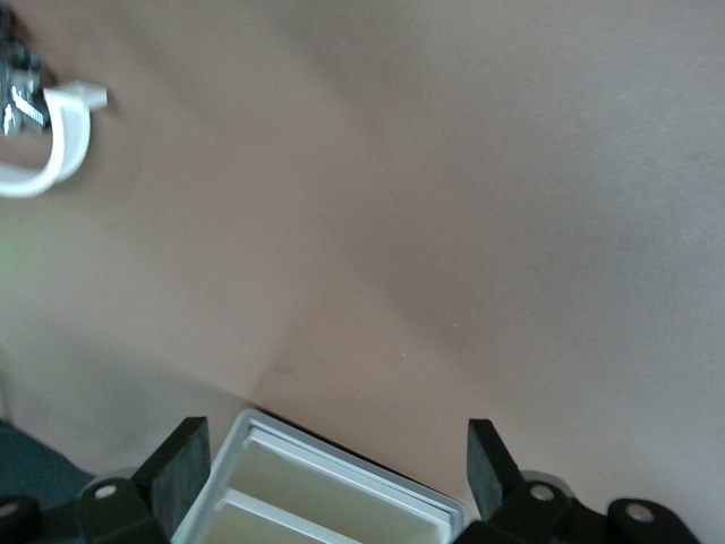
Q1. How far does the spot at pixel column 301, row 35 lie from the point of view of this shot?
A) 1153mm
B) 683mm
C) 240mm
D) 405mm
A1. C

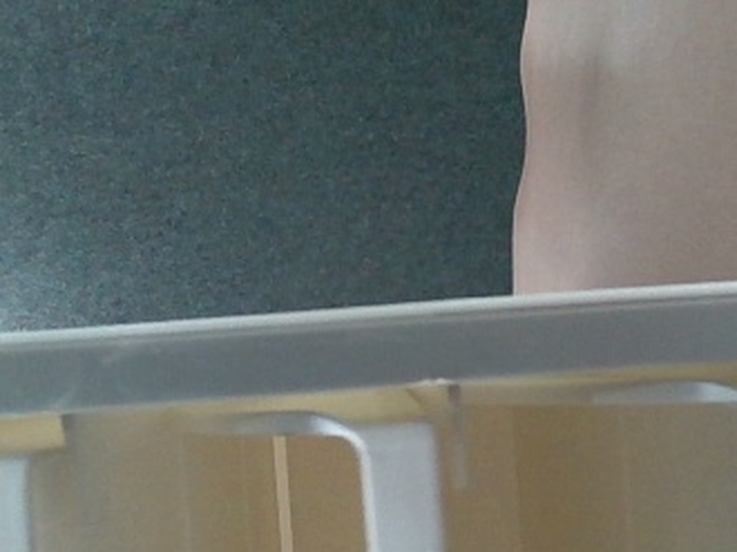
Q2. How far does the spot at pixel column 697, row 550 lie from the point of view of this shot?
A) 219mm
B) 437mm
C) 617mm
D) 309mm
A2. A

